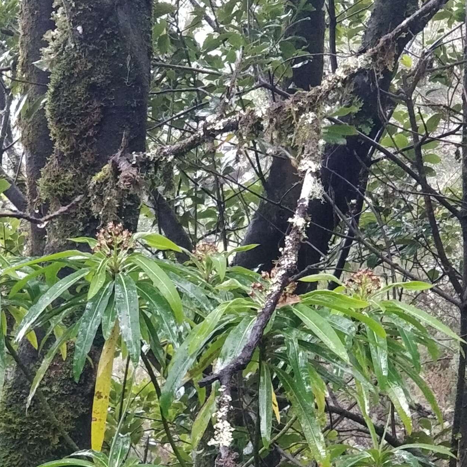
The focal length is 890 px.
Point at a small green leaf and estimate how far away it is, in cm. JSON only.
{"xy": [47, 301], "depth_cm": 114.0}
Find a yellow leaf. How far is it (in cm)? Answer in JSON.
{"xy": [103, 390], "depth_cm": 119.8}
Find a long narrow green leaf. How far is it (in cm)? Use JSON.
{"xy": [308, 424], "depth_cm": 106.1}
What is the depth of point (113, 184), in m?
1.491
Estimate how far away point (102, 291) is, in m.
1.141
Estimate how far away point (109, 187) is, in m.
1.494
